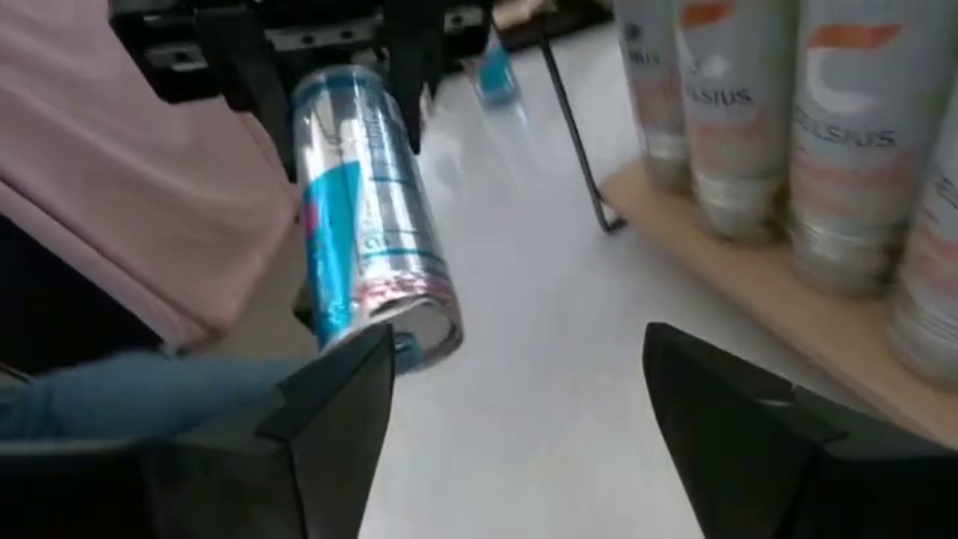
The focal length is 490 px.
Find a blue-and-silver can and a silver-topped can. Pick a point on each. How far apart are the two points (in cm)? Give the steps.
Blue-and-silver can: at (380, 279), depth: about 13.6 cm
Silver-topped can: at (876, 57), depth: about 14.8 cm
Difference in the image plane: about 16.5 cm
Depth difference = 14.8 - 13.6 = 1.2 cm
Total distance = sqrt(difference in the image plane^2 + depth difference^2) = sqrt(16.5^2 + 1.2^2) = 16.5 cm
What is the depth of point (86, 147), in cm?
149.2
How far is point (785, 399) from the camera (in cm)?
6.9
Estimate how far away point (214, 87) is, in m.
0.235
